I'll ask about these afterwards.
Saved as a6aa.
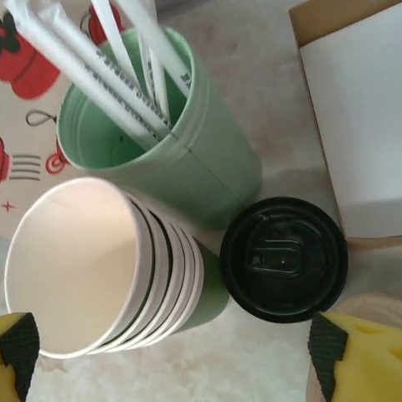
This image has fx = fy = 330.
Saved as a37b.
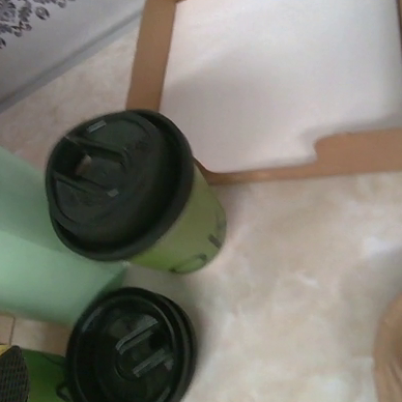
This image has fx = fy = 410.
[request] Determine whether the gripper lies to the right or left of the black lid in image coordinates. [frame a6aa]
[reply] left
